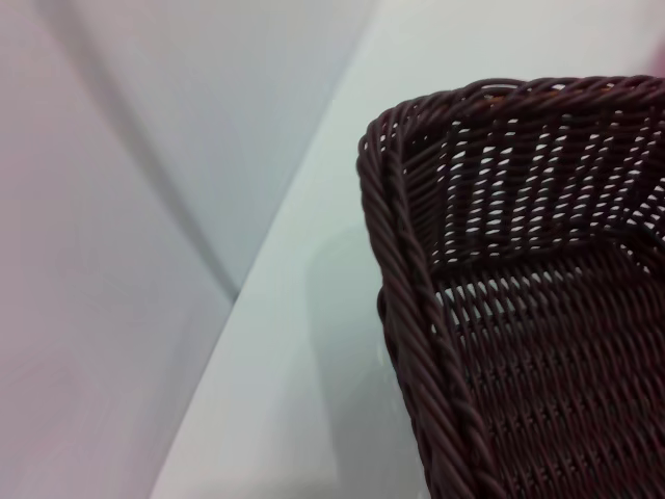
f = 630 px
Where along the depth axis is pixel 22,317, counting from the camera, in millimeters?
Looks like 234 millimeters.
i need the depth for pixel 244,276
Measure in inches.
About 15.6 inches.
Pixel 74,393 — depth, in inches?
Its depth is about 10.7 inches.
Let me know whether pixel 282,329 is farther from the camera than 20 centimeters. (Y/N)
Y
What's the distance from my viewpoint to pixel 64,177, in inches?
It's 9.4 inches away.
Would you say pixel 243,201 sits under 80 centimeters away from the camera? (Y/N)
Y
